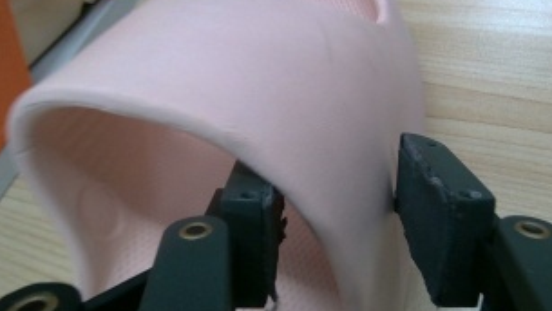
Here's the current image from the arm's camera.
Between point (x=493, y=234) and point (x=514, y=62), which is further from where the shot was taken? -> I'd go with point (x=514, y=62).
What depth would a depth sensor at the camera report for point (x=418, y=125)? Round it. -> It's 0.14 metres away.
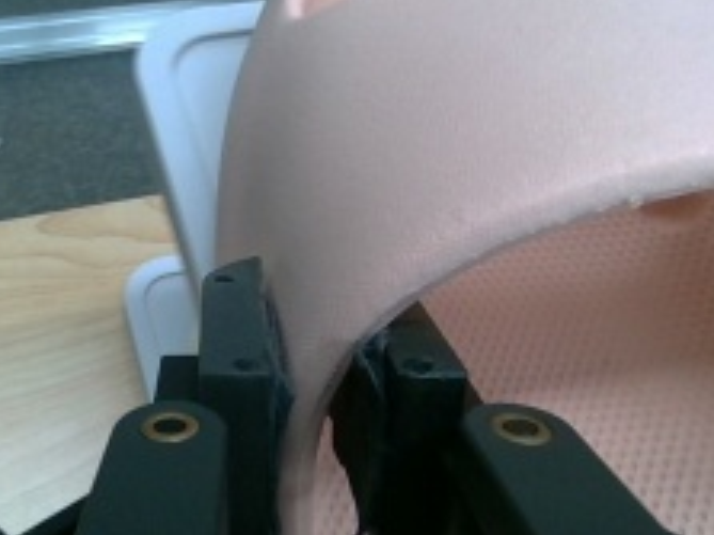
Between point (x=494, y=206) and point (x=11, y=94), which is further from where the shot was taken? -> I'd go with point (x=11, y=94).
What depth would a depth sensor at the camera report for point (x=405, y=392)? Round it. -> It's 0.08 metres away.
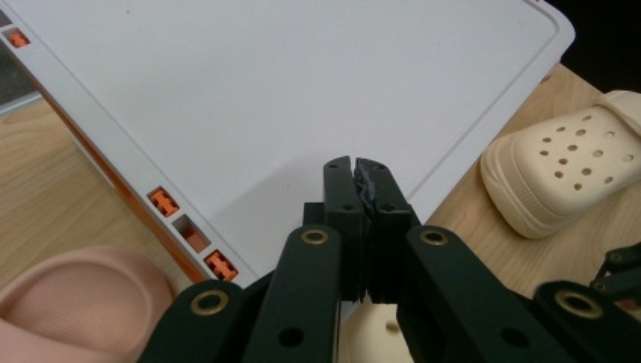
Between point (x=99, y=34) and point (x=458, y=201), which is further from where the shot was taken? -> I'd go with point (x=458, y=201).
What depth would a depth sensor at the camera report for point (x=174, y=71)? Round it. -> It's 0.12 metres away.
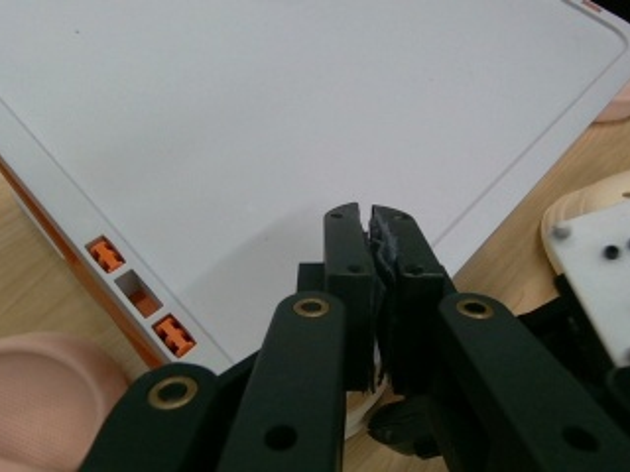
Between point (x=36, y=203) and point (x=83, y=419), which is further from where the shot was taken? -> I'd go with point (x=83, y=419).
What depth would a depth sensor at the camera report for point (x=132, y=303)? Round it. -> It's 0.10 metres away.
